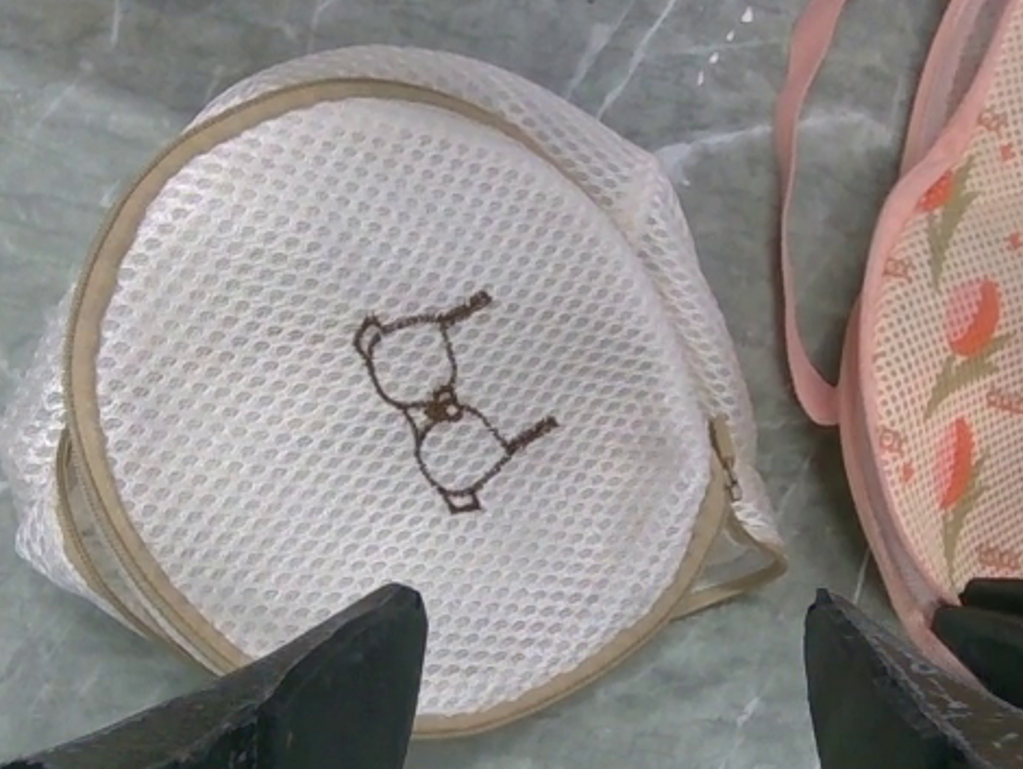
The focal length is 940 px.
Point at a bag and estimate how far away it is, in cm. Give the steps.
Position in the image: (386, 380)
Edge pixels: (103, 230), (752, 586)
Size in the image = sqrt((752 - 103)^2 + (586 - 230)^2) = 740 px
Actual size: about 20.3 cm
Depth = focal length * actual size / size in the image = 940 * 20.3 / 740 = 25.8 cm
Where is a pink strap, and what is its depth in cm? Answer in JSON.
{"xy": [810, 35], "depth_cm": 32.5}
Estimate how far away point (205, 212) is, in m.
0.213
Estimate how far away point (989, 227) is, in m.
0.306
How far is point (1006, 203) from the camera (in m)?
0.311
